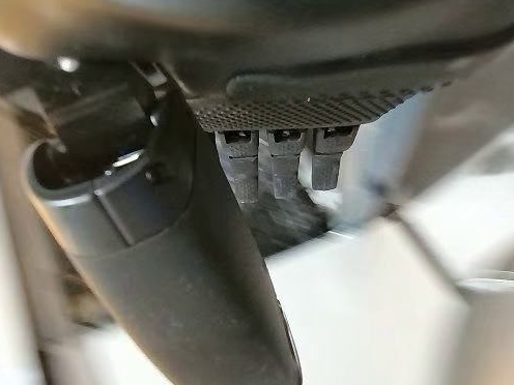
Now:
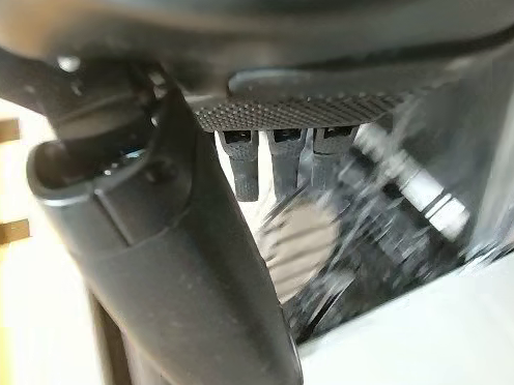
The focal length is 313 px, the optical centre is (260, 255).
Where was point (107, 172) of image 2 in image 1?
on the gripper
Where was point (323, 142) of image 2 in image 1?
on the gripper
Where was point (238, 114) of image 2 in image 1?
on the gripper
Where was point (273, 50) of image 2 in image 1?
on the gripper
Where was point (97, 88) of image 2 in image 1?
on the gripper
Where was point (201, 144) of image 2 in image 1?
on the gripper
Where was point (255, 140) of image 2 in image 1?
on the gripper
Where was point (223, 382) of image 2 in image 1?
on the gripper
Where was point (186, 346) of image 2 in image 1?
on the gripper
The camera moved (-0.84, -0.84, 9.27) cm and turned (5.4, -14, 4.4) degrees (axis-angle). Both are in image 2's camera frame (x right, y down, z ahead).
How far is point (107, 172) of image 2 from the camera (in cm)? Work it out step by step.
Match in image 1: it moves with the camera, so can't triangulate
Depth ≈ 4.8 cm
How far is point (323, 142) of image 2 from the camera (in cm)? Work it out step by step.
Match in image 1: it moves with the camera, so can't triangulate
Depth ≈ 12.2 cm
